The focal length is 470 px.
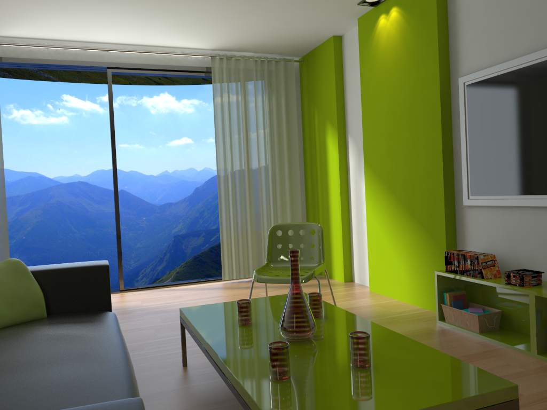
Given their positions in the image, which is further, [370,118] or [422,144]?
[370,118]

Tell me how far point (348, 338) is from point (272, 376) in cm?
54

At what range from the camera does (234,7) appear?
4.14 meters

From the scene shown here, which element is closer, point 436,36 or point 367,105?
point 436,36

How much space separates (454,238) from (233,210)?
2.58m

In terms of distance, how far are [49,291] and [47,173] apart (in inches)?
336

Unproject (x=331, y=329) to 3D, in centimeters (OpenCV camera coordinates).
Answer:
(27, 59, 224)

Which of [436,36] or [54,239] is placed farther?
[54,239]

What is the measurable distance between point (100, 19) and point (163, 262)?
25.6ft

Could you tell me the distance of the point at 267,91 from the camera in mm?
5556

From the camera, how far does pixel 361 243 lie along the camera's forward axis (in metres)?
4.90

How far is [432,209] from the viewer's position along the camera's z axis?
12.1 feet

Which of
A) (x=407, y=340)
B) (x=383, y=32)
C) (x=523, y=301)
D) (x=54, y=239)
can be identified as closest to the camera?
(x=407, y=340)

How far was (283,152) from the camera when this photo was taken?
18.6ft

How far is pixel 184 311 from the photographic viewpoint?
272 cm

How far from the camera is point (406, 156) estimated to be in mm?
3968

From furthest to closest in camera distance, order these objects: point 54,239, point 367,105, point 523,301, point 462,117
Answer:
point 54,239, point 367,105, point 462,117, point 523,301

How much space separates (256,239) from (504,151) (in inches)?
121

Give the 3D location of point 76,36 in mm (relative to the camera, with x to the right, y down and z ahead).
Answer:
(-1935, -1662, 4656)

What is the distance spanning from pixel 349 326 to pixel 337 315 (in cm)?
21

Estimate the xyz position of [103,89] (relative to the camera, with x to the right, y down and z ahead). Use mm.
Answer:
(-3896, -2656, 10881)

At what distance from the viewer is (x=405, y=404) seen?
1.43m

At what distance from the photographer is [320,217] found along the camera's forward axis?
18.2 feet
